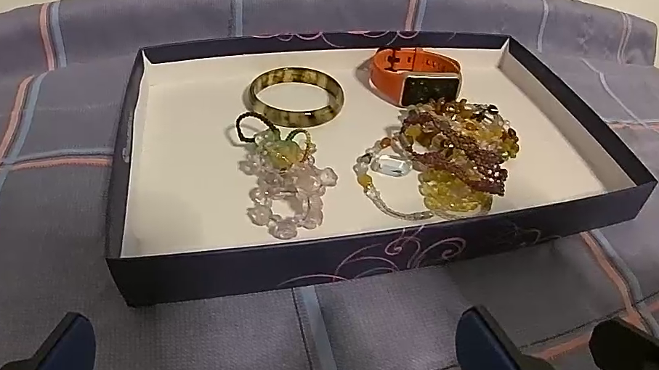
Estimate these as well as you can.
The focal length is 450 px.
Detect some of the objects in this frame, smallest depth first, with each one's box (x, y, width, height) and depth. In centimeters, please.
- green patterned bangle: [247, 67, 97, 61]; 26.5 cm
- orange smart band: [370, 47, 91, 60]; 27.2 cm

